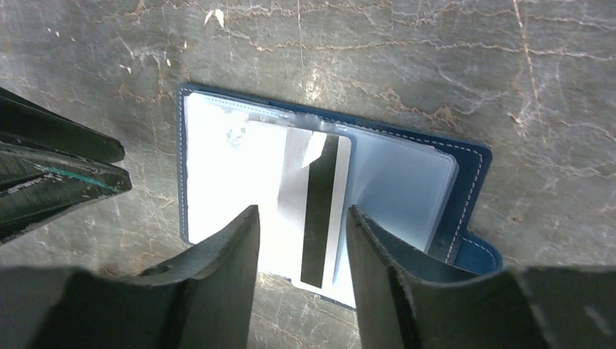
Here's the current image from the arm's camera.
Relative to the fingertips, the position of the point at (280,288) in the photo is lower.
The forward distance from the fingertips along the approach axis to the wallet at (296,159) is 2 cm.
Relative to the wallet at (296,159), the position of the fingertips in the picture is lower.
